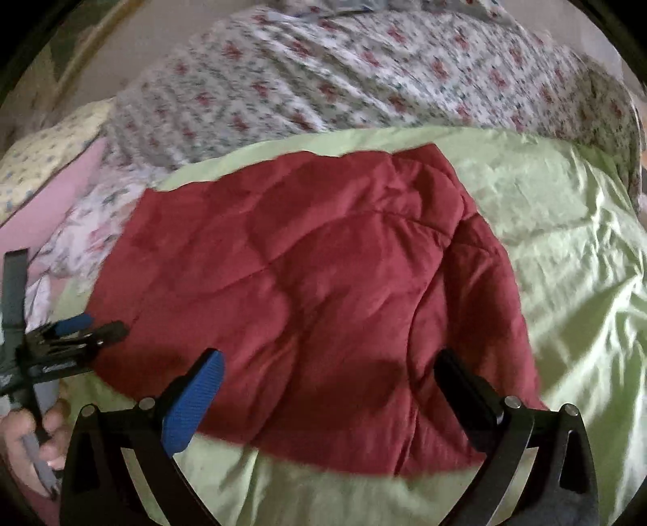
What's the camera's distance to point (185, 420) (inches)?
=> It's 2.7 in away.
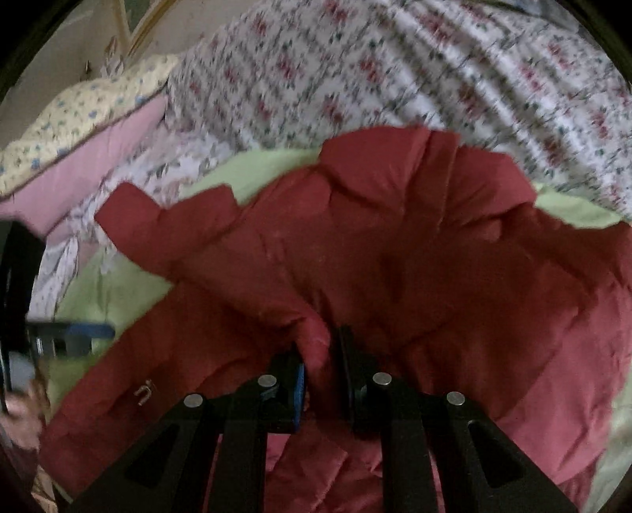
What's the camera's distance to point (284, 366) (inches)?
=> It's 3.6 in away.
